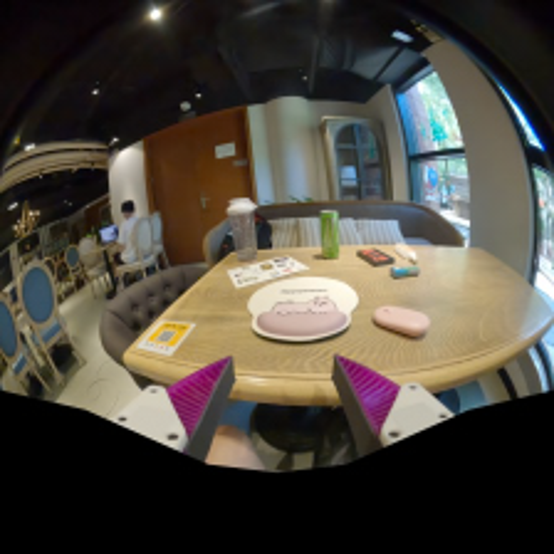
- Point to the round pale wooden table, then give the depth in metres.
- (458,310), 0.313 m
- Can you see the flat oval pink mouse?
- yes
